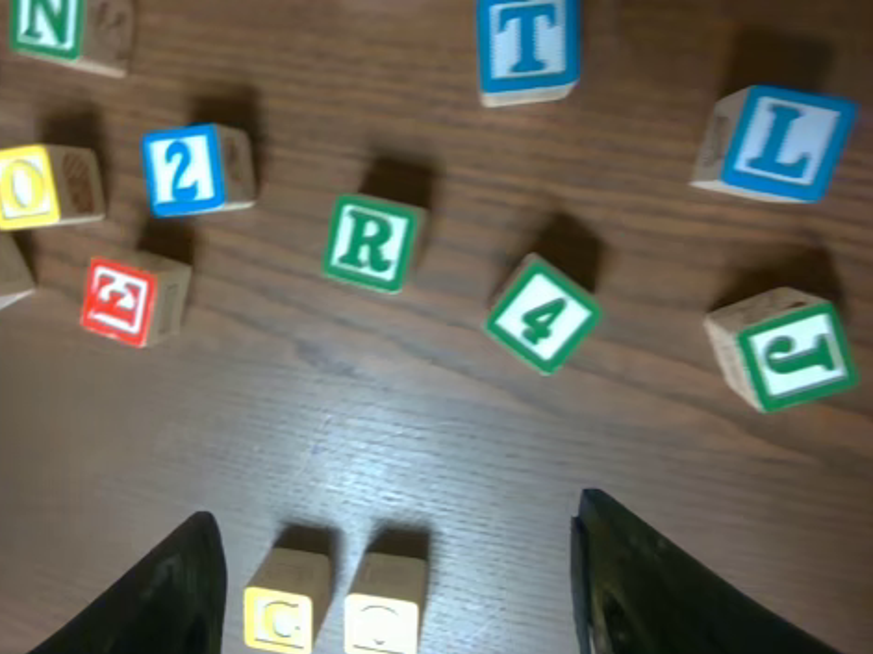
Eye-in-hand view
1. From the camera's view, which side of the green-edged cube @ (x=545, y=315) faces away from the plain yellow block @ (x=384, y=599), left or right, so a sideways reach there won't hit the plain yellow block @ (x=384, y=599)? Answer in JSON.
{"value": "right"}
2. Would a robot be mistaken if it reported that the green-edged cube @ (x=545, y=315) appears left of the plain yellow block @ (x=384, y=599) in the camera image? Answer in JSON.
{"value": "yes"}
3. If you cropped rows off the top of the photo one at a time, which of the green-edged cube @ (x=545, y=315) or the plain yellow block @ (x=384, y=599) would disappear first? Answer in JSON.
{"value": "the green-edged cube"}
